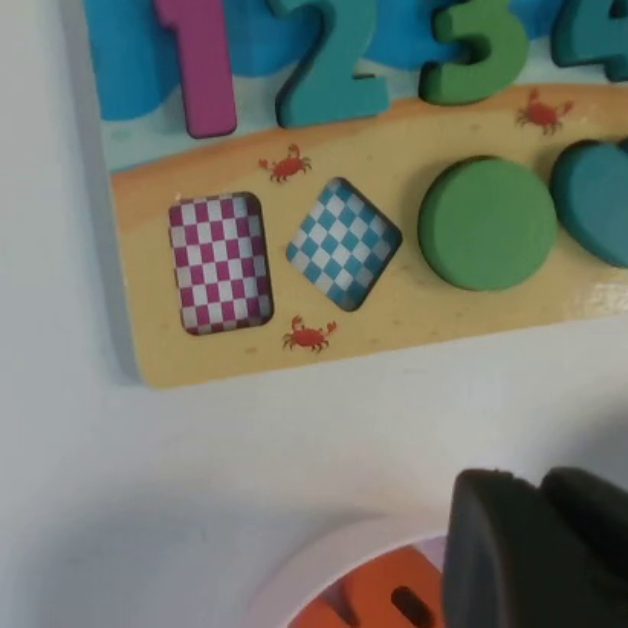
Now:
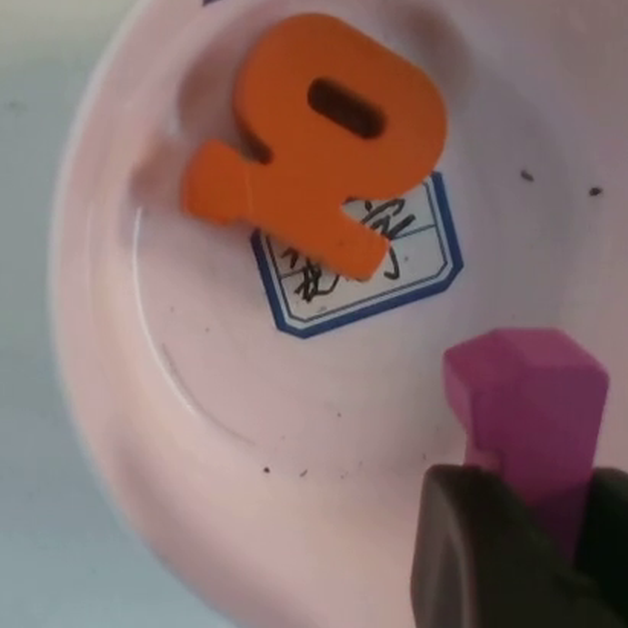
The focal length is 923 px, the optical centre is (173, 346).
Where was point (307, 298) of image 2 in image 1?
out of view
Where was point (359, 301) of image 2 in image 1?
out of view
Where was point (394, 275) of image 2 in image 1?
out of view
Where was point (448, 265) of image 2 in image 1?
out of view
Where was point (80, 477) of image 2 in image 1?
out of view
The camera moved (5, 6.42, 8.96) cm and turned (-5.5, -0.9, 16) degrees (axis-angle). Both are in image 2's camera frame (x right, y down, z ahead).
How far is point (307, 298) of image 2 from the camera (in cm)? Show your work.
Match in image 1: out of view, so can't triangulate
Estimated depth ≈ 17.3 cm
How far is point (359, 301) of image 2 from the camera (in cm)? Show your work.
Match in image 1: out of view, so can't triangulate
Estimated depth ≈ 17.5 cm
